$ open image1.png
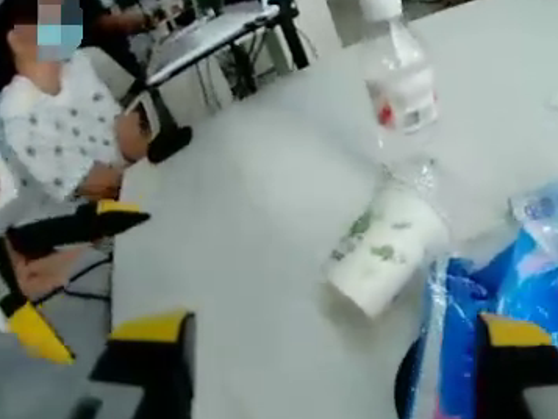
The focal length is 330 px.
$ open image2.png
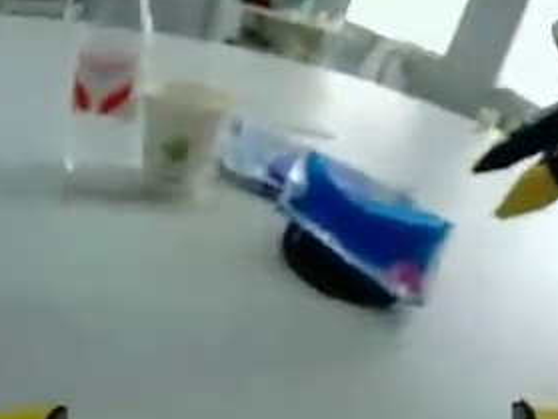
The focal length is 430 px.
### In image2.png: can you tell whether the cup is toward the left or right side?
left

